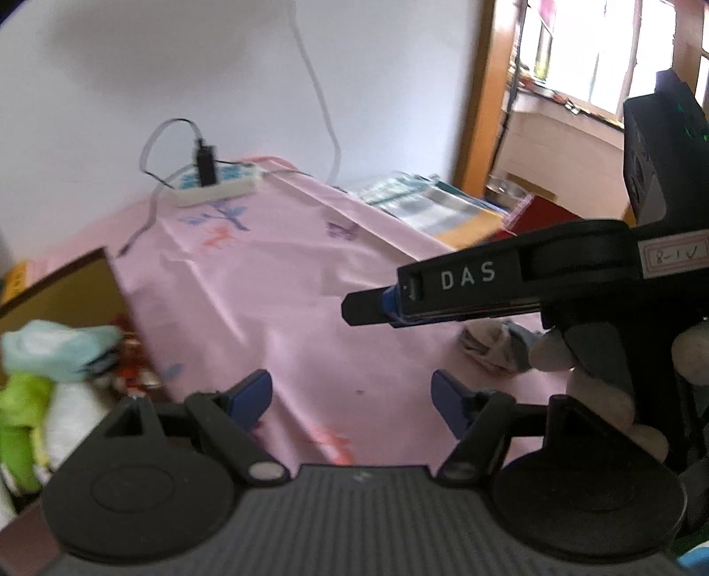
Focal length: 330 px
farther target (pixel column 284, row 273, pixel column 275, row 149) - pixel column 275, row 149
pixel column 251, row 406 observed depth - 11.3 centimetres
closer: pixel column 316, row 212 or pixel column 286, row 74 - pixel column 316, row 212
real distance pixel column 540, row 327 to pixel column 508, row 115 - 147.1 centimetres
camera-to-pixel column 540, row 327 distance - 34.7 centimetres
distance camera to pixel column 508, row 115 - 136.3 centimetres
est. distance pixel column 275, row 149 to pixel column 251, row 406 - 71.4 centimetres
